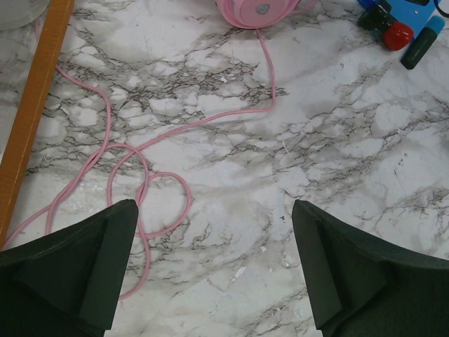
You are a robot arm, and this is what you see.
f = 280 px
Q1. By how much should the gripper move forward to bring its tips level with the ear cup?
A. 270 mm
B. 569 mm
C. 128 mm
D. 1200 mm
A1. A

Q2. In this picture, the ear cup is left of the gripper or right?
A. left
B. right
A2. B

